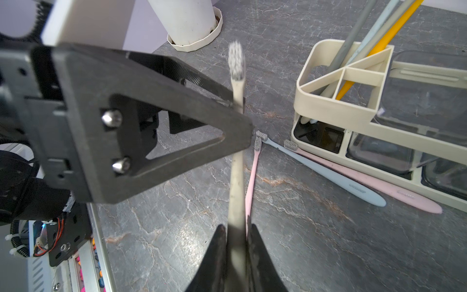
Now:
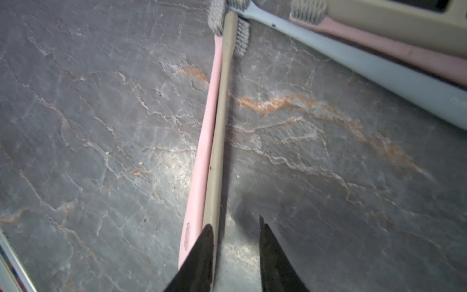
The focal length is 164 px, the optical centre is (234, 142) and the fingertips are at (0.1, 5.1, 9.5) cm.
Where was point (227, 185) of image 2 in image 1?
[254, 221]
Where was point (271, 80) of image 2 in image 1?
[276, 170]
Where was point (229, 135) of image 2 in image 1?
[256, 195]
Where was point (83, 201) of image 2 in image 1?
[168, 228]
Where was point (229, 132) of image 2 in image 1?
[256, 193]
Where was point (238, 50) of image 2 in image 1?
[261, 156]
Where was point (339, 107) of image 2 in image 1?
[307, 185]
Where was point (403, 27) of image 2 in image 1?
[327, 156]
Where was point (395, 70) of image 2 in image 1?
[327, 171]
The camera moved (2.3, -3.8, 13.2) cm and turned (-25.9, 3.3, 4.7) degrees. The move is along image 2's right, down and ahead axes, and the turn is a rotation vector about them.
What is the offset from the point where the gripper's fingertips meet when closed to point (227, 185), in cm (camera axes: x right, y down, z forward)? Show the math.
In image 1: (254, 221)
Lens distortion: small, but non-square pixels can throw off triangulation
Depth ≈ 11.8 cm
Right of the camera ≈ -0.5 cm
Down from the camera ≈ 2.9 cm
Offset = (right, down, depth) - fingertips = (-0.5, 2.9, 11.8) - (0.1, 5.1, 9.5) = (-0.6, -2.2, 2.3) cm
Would closing now pinch that exact spot? no
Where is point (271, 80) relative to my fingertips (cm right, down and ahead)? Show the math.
In image 1: (276, 170)
Lens distortion: small, but non-square pixels can throw off triangulation
Depth ≈ 11.2 cm
Right of the camera ≈ 2.5 cm
Down from the camera ≈ -3.9 cm
Offset = (right, down, depth) - fingertips = (2.5, -3.9, 11.2) - (0.1, 5.1, 9.5) = (2.4, -9.0, 1.7) cm
Would closing now pinch that exact spot? no
